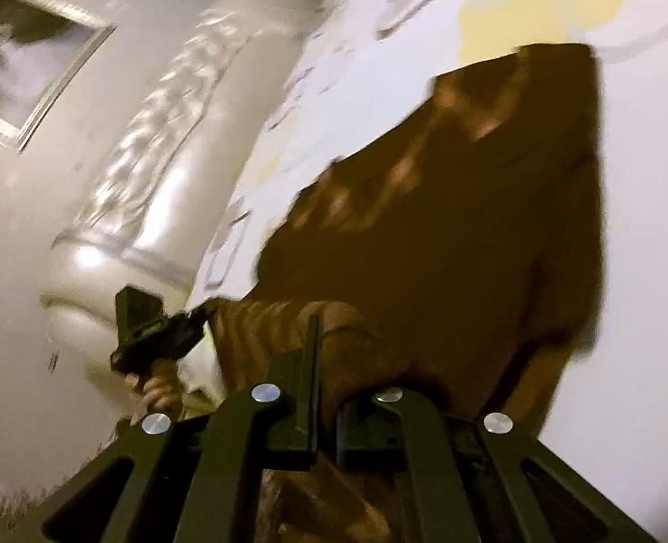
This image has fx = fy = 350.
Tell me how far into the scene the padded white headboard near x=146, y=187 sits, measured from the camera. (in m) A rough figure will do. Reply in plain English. Its depth is about 1.12 m.
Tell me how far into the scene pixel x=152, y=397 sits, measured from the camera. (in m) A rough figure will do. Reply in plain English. Its depth is about 0.38 m.
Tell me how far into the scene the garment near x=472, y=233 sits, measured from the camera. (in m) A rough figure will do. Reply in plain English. Its depth is about 0.17 m.
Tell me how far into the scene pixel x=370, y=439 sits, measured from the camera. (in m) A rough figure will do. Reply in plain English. Its depth is about 0.07 m.
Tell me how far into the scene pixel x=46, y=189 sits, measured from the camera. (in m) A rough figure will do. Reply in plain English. Its depth is about 1.12 m.
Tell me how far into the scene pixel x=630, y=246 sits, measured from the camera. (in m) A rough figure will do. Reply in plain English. Its depth is about 0.09 m.
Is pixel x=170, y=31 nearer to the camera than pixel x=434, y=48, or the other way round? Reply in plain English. Should be pixel x=434, y=48.
